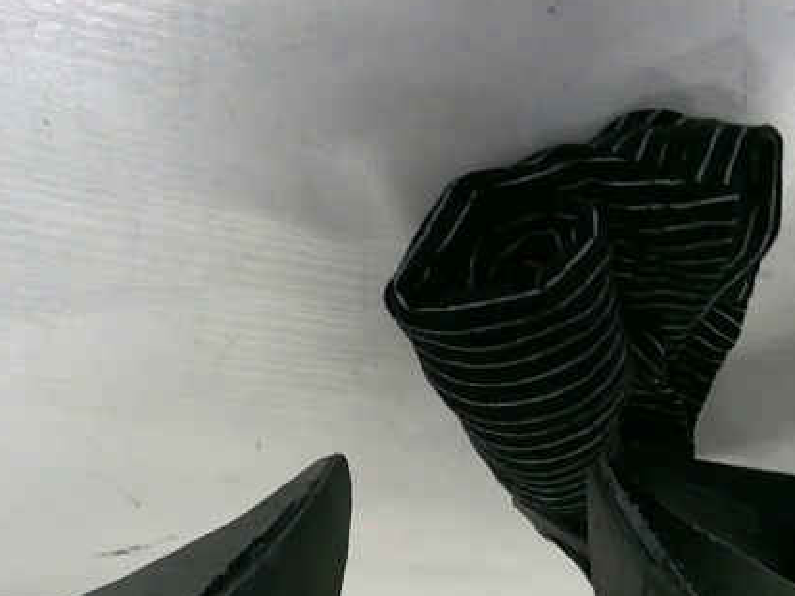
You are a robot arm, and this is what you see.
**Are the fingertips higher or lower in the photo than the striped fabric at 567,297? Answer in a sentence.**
The fingertips are lower in the photo.

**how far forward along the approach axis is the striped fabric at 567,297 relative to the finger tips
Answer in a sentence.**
In the gripper's forward direction, the gap from the tips to the striped fabric at 567,297 measures 2.9 cm.

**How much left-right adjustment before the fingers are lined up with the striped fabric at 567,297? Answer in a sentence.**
The sideways correction needed to align the end effector with the striped fabric at 567,297 is 1.9 cm to the right.

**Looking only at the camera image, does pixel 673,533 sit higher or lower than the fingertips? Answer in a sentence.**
Pixel 673,533 is lower in the camera image.

